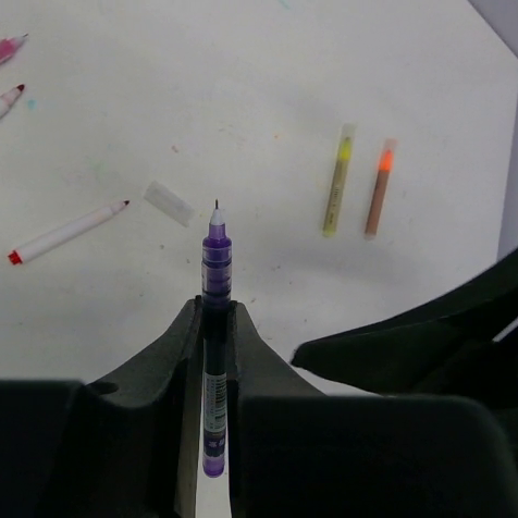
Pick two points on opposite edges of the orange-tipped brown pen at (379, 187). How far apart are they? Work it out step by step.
Physical size: about 12.2 cm
Edges: (368, 238), (391, 139)
Size in the image = sqrt((391 - 368)^2 + (238 - 139)^2) = 102 px
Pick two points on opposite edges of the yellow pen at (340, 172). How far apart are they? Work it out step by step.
Physical size: about 12.3 cm
Edges: (327, 237), (350, 125)
Size in the image = sqrt((350 - 327)^2 + (237 - 125)^2) = 114 px
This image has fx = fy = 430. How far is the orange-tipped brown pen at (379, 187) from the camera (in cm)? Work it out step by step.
Distance = focal length * physical size / size in the image = 430 * 12.2 / 102 = 51.4 cm
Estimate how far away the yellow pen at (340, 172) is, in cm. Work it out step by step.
Distance = focal length * physical size / size in the image = 430 * 12.3 / 114 = 46.4 cm
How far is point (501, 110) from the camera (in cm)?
66.6
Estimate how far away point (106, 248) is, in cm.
30.1
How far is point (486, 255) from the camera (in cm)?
66.9
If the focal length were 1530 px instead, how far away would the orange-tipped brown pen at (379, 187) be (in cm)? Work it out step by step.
Distance = focal length * physical size / size in the image = 1530 * 12.2 / 102 = 183.0 cm
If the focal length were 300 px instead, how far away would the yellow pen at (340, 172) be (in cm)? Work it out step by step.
Distance = focal length * physical size / size in the image = 300 * 12.3 / 114 = 32.4 cm
